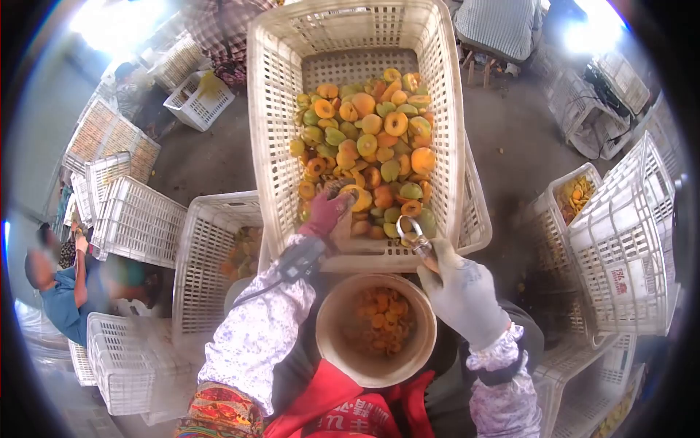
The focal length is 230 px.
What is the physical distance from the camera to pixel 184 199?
1.02m

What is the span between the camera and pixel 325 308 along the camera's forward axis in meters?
0.49

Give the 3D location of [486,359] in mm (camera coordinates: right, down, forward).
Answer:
(147, 137, 176)

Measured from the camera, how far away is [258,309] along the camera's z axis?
0.27 metres

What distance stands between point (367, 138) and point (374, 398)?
0.51m

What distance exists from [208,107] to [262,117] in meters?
1.15

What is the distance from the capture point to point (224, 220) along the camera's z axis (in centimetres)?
75.5

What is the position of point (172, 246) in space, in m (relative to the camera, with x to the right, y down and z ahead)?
(-0.764, 0.068, 0.752)

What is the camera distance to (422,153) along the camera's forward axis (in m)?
0.42

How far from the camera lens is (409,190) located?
473mm

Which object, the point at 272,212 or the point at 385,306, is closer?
the point at 272,212

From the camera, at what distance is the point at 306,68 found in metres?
0.49

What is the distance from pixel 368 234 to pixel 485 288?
323 mm

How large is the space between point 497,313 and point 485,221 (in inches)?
11.46

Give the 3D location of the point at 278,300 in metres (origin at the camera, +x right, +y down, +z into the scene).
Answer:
(-0.098, 0.097, 0.296)

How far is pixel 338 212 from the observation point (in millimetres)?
362

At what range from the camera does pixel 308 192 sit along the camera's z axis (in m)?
0.54

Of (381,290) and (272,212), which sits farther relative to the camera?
(381,290)

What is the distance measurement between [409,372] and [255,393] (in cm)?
36.6

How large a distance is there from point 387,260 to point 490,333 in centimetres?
43.0
